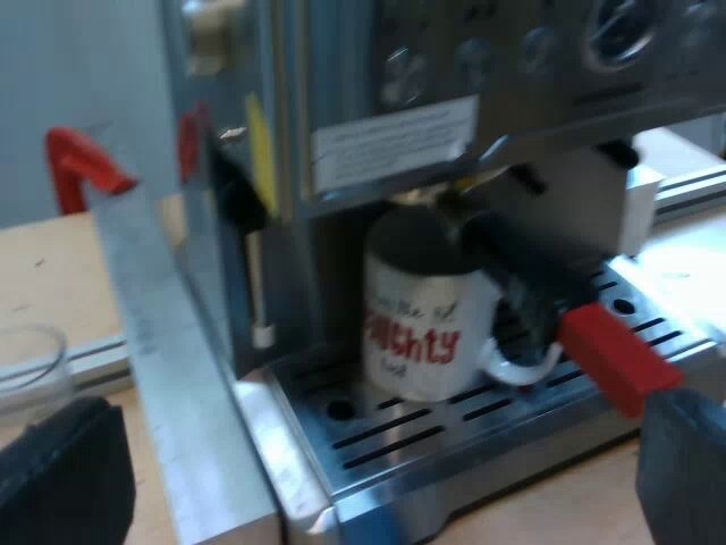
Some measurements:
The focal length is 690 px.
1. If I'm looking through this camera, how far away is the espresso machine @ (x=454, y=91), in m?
about 0.268 meters
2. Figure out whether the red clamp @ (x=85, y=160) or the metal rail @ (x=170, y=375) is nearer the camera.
the metal rail
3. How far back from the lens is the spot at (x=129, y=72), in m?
about 0.783 meters
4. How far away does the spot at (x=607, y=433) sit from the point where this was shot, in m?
about 0.439 meters
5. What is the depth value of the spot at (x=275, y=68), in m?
about 0.237 meters
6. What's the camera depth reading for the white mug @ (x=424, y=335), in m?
about 0.387 meters
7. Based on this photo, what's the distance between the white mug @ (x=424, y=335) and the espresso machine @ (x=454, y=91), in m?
about 0.157 meters
